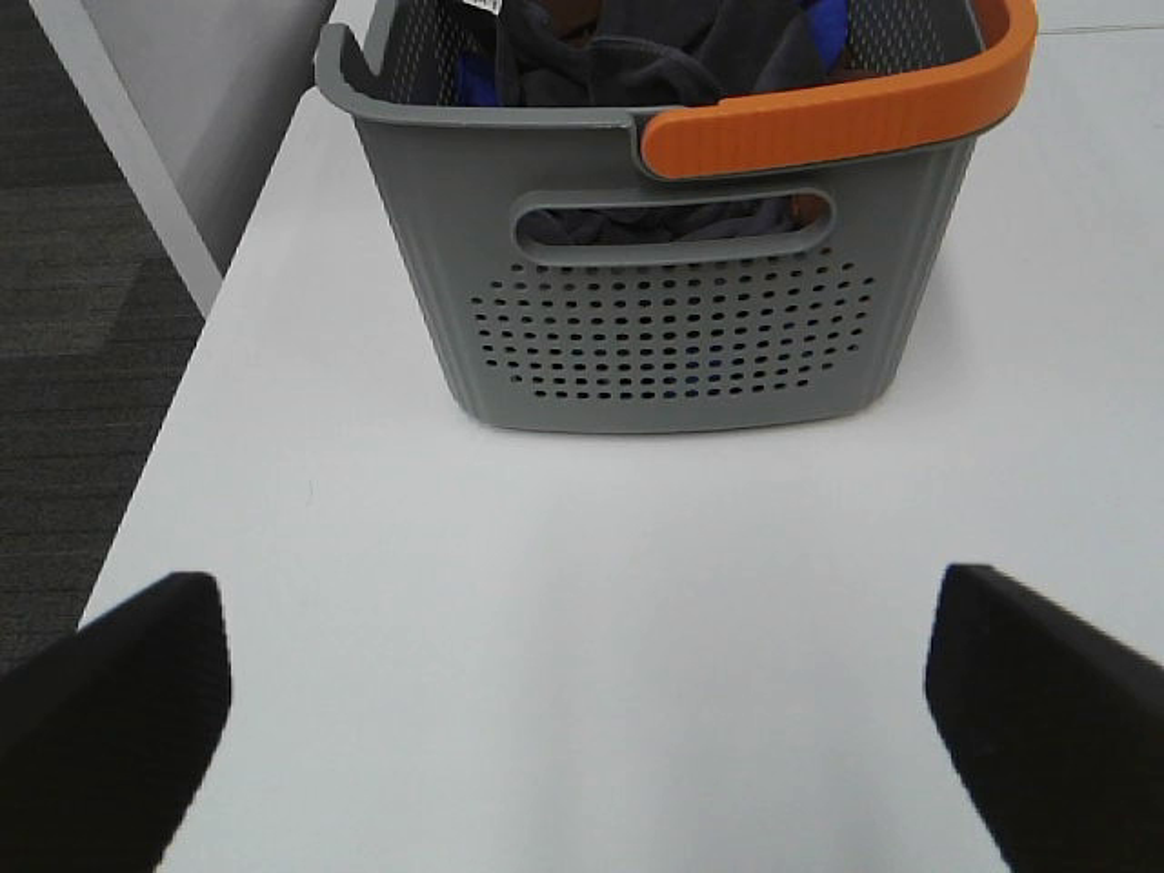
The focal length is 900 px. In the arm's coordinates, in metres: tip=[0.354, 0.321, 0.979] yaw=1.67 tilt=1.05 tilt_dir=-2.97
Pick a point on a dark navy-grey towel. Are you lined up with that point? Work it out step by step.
Dark navy-grey towel: at (637, 62)
Spot straight below the gripper: below the picture
Error right in the picture ≈ 0.016 m
Error up in the picture ≈ 0.377 m
Picture right, in the arm's axes = (cos(yaw), sin(yaw)) = (cos(1.67), sin(1.67)) = (-0.099, 0.995)
Picture up, in the arm's axes = (-sin(yaw), cos(yaw)) = (-0.995, -0.099)
Move = error right × picture right + error up × picture up = 0.016 × (-0.099, 0.995) + 0.377 × (-0.995, -0.099) = (-0.377, -0.021) m
Target = tip + move = (0.354, 0.321) + (-0.377, -0.021) = (-0.023, 0.300) m
Distance to move = √((-0.377)² + (-0.021)²) = 0.378 m
Lined up (within 0.02 m)? 0.378 ≥ 0.02, so no
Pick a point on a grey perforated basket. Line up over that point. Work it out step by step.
Grey perforated basket: at (673, 348)
Spot straight below the gripper: below the picture
Error right in the picture ≈ 0.024 m
Error up in the picture ≈ 0.214 m
Picture right, in the arm's axes = (cos(yaw), sin(yaw)) = (cos(1.67), sin(1.67)) = (-0.099, 0.995)
Picture up, in the arm's axes = (-sin(yaw), cos(yaw)) = (-0.995, -0.099)
Move = error right × picture right + error up × picture up = 0.024 × (-0.099, 0.995) + 0.214 × (-0.995, -0.099) = (-0.215, 0.003) m
Target = tip + move = (0.354, 0.321) + (-0.215, 0.003) = (0.139, 0.324) m
Distance to move = √((-0.215)² + 0.003²) = 0.215 m
Lined up already (within 0.02 m)? 0.215 ≥ 0.02, so no
